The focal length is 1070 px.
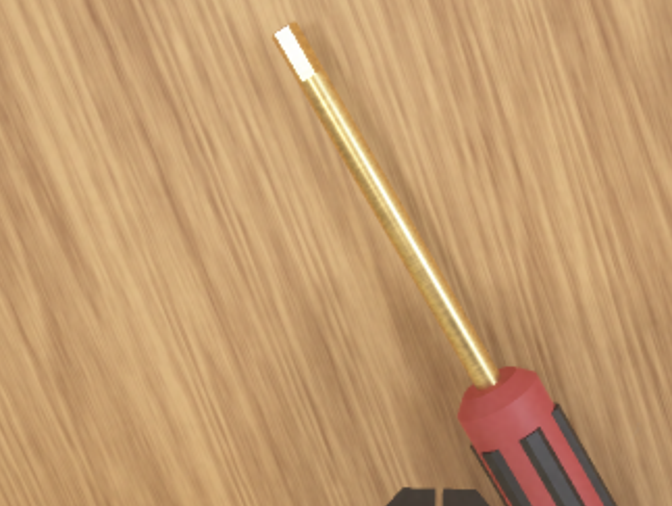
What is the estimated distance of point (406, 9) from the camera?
202 millimetres

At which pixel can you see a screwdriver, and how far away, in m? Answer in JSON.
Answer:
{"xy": [500, 398], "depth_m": 0.198}

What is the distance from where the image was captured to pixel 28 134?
0.220 metres

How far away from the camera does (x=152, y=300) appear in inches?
8.80

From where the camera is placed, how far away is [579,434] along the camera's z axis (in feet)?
0.704

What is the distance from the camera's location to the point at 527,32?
0.199 meters

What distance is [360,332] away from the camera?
218 mm
